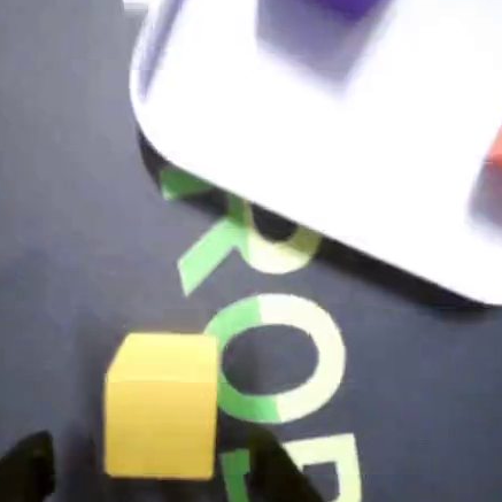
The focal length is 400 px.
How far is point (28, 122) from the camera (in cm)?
11.7
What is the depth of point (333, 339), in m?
0.128
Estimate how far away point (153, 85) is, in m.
0.114
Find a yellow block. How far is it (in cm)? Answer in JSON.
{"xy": [144, 435], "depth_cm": 9.9}
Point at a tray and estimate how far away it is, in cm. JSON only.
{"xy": [355, 129], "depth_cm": 11.6}
